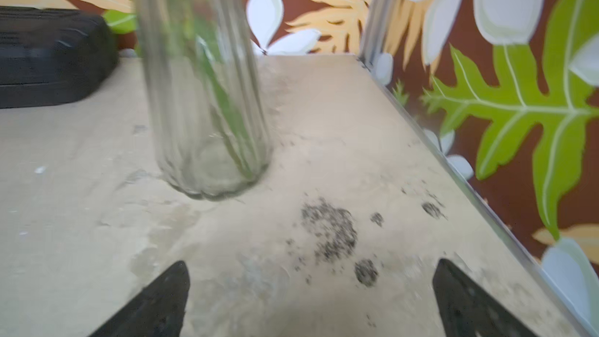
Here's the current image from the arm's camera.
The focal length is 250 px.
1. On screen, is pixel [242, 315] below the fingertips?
Yes.
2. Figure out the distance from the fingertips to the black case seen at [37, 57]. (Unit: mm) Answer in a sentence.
The separation between the fingertips and the black case seen at [37, 57] measures 354 mm.
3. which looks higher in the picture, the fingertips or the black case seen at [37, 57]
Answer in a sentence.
In the picture, the black case seen at [37, 57] appears higher than the fingertips.
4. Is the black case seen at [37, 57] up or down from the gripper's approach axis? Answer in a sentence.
For pointing at the black case seen at [37, 57], the required vertical shift in the gripper's frame is up.
